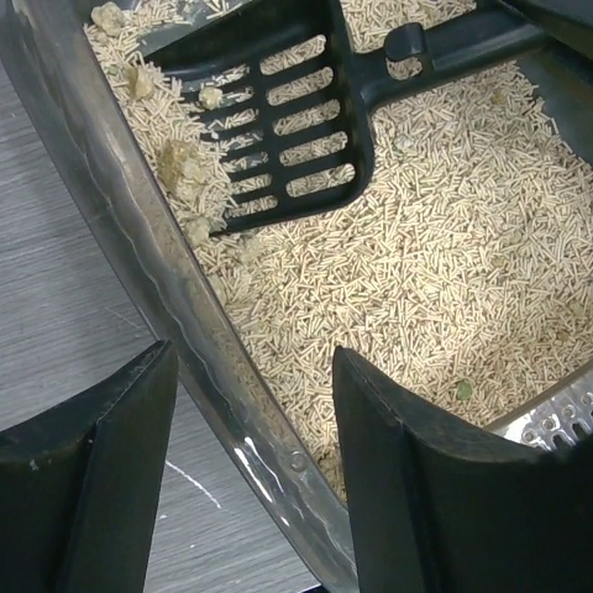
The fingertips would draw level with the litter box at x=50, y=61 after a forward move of 0.074 m.
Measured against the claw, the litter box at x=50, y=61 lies left.
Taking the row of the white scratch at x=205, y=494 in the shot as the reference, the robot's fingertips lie above it.
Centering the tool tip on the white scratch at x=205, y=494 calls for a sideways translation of 0.027 m to the left.
